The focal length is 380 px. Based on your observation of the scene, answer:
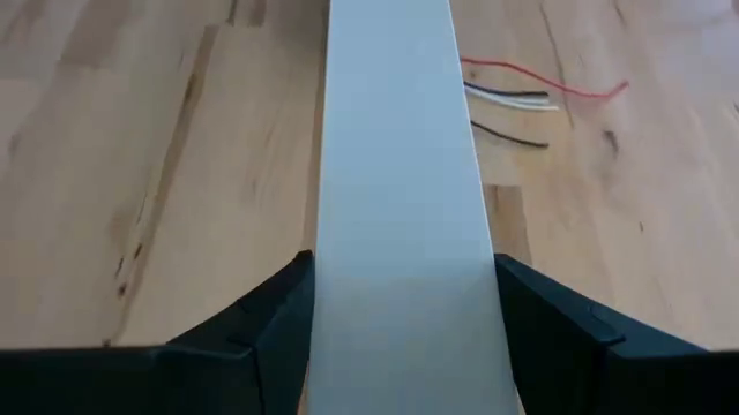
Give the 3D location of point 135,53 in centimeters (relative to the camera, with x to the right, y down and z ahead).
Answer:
(-16.5, -11.0, 26.2)

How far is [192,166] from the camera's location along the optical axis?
0.227m

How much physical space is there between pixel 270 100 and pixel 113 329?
0.527ft

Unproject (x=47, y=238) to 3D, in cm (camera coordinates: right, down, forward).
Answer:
(-17.7, 1.6, 20.3)

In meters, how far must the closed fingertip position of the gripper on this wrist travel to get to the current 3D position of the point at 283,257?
0.114

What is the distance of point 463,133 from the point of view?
4.19 inches

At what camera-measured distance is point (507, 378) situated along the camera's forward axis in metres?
0.083

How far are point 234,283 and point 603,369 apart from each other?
0.177 metres

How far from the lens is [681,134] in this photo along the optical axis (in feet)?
0.853

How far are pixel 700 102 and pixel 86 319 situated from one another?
41.9 cm

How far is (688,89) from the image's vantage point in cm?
27.8

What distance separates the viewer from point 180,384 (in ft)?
0.127

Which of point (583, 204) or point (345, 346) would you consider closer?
point (345, 346)

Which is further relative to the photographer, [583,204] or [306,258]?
[583,204]

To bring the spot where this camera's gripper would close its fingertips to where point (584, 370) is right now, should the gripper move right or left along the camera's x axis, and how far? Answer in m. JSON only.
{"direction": "right", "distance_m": 0.027}

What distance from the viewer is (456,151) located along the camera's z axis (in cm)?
10.4

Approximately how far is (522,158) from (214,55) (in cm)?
22.5

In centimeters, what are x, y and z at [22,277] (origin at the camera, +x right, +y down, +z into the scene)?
(-18.2, 3.5, 19.4)

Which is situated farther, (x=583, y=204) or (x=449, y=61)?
(x=583, y=204)

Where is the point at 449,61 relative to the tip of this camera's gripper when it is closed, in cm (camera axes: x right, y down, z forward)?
(1.5, -6.5, 0.9)

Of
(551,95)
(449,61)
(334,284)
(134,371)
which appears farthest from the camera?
(551,95)

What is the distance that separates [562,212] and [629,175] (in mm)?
59

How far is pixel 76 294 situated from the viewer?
0.630 feet

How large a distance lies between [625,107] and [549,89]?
5.6 cm

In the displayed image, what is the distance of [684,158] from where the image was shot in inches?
9.88

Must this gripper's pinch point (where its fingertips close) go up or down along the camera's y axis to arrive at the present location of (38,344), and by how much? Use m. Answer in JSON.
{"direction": "down", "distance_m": 0.047}

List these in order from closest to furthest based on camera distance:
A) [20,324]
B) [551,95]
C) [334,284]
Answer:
[334,284] < [20,324] < [551,95]
